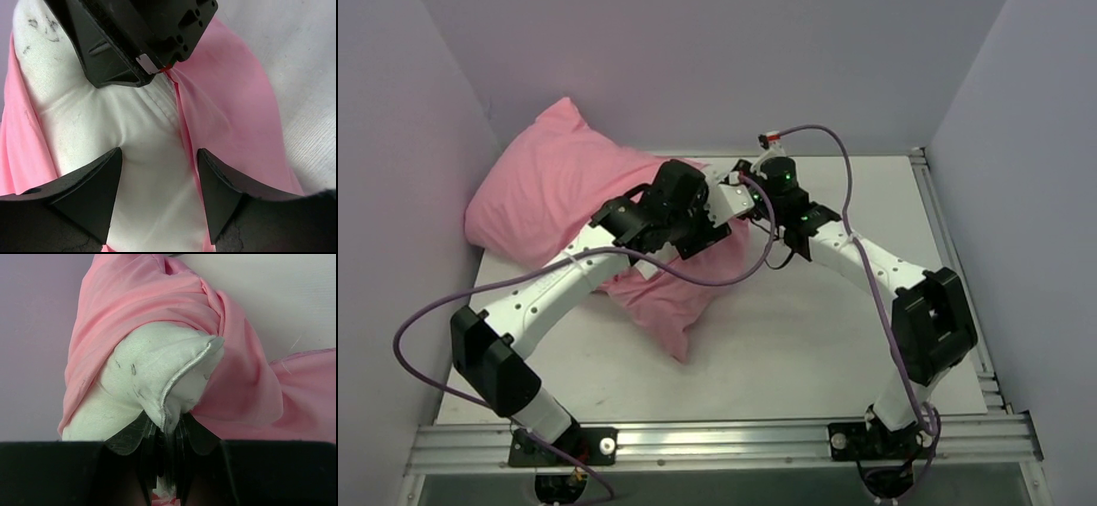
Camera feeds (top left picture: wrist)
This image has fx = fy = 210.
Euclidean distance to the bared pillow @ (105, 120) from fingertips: 0.04 meters
